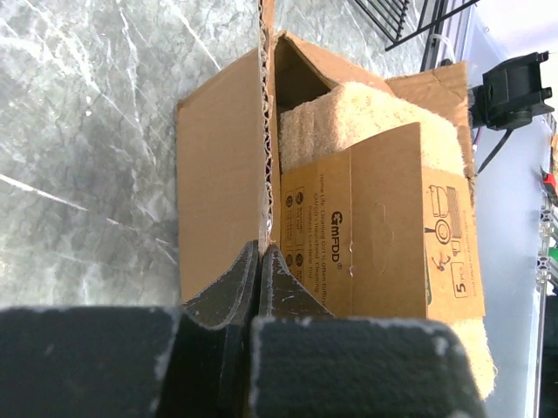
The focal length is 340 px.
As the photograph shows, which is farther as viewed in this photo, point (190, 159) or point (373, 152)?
point (190, 159)

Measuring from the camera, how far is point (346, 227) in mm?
153

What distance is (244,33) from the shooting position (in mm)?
348

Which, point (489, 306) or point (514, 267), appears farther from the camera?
point (514, 267)

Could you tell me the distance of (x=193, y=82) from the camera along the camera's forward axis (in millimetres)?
311

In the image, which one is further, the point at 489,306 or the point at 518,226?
the point at 518,226

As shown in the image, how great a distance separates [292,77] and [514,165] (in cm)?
73.9

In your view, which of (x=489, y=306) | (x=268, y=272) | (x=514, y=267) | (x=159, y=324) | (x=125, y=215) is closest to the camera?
(x=159, y=324)

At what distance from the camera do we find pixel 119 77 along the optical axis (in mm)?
274

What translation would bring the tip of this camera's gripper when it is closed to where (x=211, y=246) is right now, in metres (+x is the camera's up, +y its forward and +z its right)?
(-0.006, 0.085, -0.040)

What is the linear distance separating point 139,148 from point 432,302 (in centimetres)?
24.2

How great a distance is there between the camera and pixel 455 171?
184 millimetres

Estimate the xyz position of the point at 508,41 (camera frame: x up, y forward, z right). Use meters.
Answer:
(0.363, 0.720, 0.492)

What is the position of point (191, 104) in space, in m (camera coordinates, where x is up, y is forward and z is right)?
(0.086, 0.273, -0.069)

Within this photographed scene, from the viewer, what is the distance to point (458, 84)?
0.739 feet

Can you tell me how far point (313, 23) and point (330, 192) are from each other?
33.0 centimetres

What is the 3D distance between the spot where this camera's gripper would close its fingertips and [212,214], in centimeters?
9.3

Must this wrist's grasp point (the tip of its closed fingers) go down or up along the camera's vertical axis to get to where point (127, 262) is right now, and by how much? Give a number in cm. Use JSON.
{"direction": "down", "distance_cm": 2.3}

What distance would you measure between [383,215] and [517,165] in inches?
30.87

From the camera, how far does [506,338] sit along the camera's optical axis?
0.659 m

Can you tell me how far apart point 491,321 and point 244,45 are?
630 mm

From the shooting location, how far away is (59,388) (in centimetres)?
3.0

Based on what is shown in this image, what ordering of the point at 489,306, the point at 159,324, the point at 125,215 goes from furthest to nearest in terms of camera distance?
the point at 489,306 > the point at 125,215 > the point at 159,324

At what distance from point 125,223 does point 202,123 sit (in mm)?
101

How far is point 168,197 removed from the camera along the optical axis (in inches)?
11.47

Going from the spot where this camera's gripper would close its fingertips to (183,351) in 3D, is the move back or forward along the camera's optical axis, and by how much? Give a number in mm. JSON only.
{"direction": "back", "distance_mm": 109}

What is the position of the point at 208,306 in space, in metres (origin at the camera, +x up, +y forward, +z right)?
(-0.022, 0.080, -0.016)
